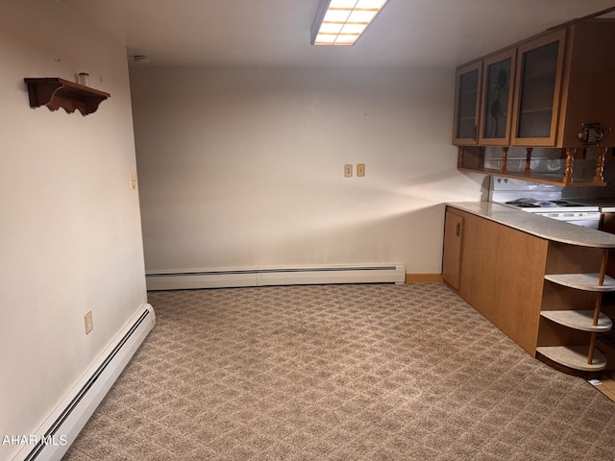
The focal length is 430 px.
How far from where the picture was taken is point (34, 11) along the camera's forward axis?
1964 mm

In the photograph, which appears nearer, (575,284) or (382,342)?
(575,284)

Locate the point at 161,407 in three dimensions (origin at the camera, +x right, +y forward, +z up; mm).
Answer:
(-822, 2443, -1001)

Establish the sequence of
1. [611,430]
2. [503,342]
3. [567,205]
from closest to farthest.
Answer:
[611,430] < [503,342] < [567,205]

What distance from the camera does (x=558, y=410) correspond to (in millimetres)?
2404

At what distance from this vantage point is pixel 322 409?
2.42m

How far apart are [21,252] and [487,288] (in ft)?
10.7

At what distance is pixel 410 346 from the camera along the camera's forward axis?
3164 mm

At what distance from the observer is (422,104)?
4.37 meters

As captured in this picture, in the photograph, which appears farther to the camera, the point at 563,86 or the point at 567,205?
the point at 567,205

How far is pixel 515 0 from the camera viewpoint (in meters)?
2.23

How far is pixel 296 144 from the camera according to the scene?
4.35m

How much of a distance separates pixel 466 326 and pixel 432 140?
76.3 inches

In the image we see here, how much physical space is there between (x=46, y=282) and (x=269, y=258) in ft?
8.74

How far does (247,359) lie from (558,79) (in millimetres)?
2769

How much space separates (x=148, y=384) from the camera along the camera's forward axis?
8.80 feet

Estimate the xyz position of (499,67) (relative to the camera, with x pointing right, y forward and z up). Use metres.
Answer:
(1.55, 3.50, 1.32)

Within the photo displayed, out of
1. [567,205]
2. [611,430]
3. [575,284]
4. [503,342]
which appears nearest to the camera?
[611,430]

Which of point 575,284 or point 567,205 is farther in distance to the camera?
point 567,205

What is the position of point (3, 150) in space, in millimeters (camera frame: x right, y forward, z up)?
(-1192, 1696, 315)

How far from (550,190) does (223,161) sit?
336 centimetres

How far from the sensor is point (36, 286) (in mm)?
1921

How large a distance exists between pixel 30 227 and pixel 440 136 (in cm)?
375
